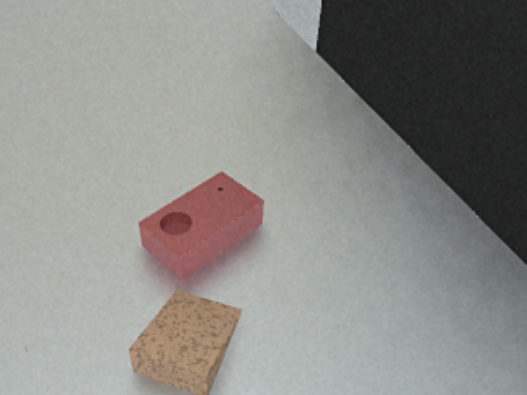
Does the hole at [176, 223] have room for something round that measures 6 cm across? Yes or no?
no
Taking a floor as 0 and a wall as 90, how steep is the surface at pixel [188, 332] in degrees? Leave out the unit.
21
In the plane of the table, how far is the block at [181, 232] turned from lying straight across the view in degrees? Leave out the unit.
46
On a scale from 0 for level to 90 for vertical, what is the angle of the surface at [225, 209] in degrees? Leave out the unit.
0
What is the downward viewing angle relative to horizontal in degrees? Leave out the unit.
43
